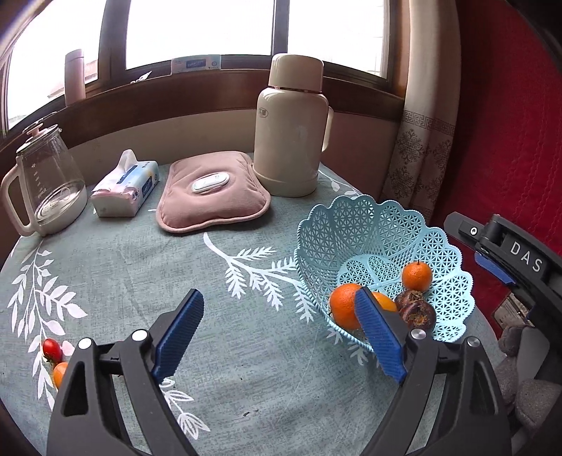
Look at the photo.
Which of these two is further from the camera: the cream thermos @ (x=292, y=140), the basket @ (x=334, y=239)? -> cream thermos
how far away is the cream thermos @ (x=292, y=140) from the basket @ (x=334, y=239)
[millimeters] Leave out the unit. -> 168
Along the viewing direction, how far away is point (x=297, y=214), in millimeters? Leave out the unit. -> 322
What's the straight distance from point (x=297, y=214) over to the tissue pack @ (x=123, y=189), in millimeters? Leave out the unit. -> 279
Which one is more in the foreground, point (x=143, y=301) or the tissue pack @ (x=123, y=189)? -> point (x=143, y=301)
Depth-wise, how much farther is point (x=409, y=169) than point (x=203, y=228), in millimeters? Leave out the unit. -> 453
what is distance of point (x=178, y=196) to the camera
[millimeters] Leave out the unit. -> 294
